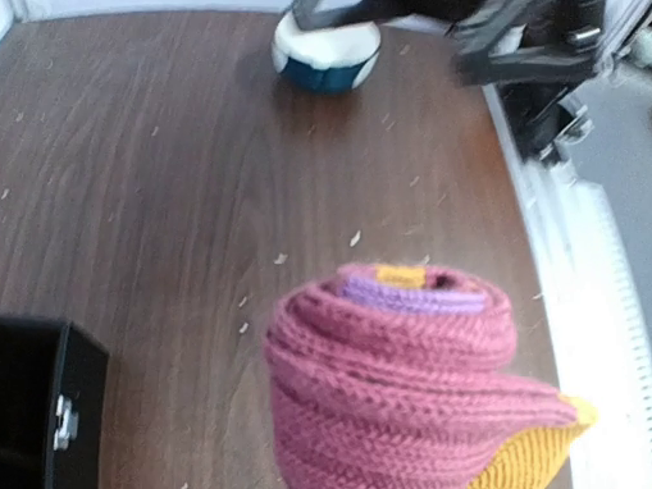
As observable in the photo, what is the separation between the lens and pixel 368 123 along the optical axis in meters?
0.46

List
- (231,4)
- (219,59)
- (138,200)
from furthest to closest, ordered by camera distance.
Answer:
(231,4)
(219,59)
(138,200)

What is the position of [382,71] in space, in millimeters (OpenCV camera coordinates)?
(66, -216, 505)

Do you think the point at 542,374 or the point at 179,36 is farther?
the point at 179,36

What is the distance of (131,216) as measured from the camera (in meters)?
0.36

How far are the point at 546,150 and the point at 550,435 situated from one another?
0.47 m

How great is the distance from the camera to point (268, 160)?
412 mm

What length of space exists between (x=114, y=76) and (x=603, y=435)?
2.130 feet

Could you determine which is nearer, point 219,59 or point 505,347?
point 505,347

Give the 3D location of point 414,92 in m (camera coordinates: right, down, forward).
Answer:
(0.103, -0.184, 0.492)

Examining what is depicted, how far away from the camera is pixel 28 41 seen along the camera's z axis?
0.48 m

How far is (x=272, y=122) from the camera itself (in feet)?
1.44

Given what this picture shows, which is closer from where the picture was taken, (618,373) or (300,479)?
(300,479)

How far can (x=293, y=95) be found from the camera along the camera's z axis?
462 millimetres

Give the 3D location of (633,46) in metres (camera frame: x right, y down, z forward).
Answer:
(0.608, -0.419, 0.659)

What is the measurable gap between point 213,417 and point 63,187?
0.27 m

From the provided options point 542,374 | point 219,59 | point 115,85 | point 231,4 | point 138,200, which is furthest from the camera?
point 231,4

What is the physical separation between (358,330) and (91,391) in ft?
0.94

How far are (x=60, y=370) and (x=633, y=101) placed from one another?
0.84 meters

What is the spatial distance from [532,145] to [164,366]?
0.45 m

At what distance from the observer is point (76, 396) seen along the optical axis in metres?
0.24

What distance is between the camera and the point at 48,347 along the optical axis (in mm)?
247

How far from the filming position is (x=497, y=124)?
19.21 inches
